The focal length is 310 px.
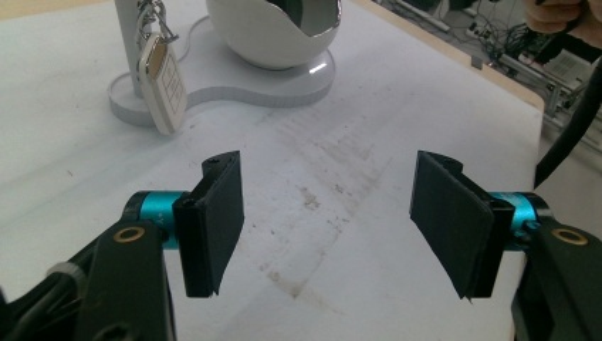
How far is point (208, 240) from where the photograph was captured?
78mm

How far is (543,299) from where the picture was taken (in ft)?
0.217

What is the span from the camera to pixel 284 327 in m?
0.187

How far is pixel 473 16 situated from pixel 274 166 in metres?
3.305

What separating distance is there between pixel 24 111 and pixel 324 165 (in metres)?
0.240

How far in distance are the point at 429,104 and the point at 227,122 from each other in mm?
263

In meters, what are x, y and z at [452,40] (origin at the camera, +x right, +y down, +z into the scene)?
(1.165, -1.004, 2.363)

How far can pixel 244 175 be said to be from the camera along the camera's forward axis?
25.0 cm

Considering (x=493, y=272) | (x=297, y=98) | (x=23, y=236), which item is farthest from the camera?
(x=297, y=98)

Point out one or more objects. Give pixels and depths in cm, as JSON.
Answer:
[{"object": "key fob", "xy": [162, 84], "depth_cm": 22.0}, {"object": "post", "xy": [129, 43], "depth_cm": 22.2}]

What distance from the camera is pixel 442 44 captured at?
1.853 ft

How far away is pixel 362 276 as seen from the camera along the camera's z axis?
221 mm

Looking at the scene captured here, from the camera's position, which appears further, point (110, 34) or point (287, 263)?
point (110, 34)

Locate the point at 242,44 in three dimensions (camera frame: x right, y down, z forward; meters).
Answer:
(-0.056, -0.119, 0.291)

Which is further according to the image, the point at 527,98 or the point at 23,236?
the point at 527,98

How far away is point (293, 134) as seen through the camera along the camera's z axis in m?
0.294

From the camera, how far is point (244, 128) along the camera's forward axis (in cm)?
28.2

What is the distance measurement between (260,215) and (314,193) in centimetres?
5.1
